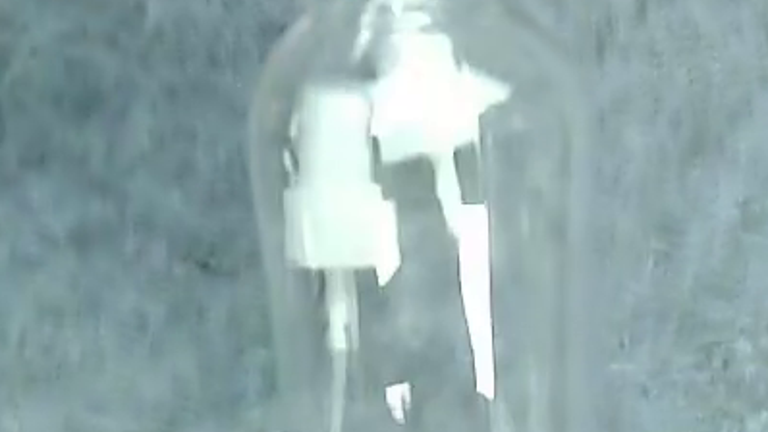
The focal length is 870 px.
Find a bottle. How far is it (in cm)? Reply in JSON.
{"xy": [417, 157], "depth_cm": 17.0}
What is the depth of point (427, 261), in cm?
17.3
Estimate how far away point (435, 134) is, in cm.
17.0
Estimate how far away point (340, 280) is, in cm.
17.3
